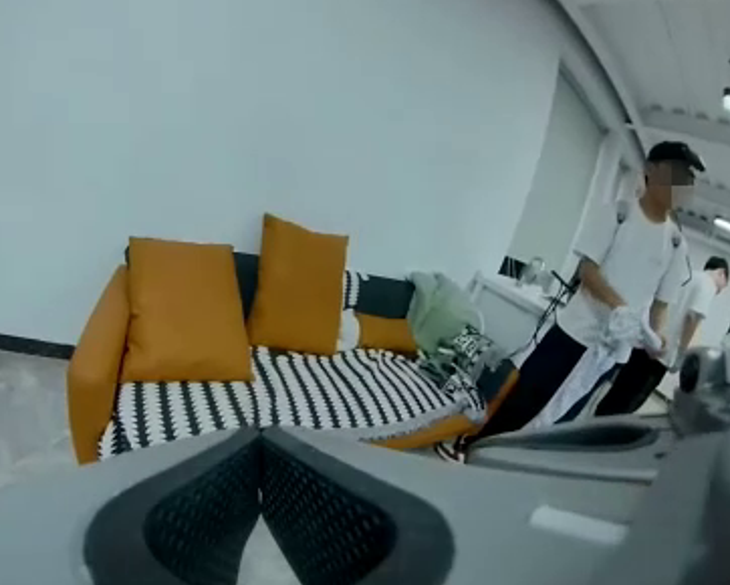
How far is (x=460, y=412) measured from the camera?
1.267 meters

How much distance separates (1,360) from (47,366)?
226 mm

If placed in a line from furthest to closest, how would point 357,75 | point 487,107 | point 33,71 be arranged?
point 487,107 > point 357,75 > point 33,71

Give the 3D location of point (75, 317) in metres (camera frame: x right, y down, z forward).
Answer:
(-1.158, 0.119, 0.872)

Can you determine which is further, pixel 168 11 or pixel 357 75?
pixel 357 75

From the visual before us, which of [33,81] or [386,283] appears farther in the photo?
[386,283]

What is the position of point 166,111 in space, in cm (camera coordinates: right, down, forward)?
(-64.8, -64.8, 80.3)

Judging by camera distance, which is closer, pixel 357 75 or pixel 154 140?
pixel 154 140

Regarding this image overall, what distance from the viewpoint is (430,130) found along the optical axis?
1431 mm

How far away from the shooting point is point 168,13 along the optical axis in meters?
0.662

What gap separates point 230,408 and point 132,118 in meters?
1.032

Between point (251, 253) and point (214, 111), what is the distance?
1.901ft

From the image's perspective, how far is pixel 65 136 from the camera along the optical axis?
62.8 centimetres

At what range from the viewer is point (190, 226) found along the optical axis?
1013 millimetres

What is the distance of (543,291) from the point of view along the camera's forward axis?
7.624 feet

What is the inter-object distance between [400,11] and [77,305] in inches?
75.15

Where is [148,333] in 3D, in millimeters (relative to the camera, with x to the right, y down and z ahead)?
(-574, 121, 676)

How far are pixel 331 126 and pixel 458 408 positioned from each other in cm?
126.0

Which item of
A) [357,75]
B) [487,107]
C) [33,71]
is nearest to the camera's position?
[33,71]

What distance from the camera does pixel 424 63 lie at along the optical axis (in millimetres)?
1274

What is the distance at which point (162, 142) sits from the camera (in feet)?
2.747

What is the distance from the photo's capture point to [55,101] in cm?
56.1

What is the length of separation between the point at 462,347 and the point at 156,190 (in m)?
1.495
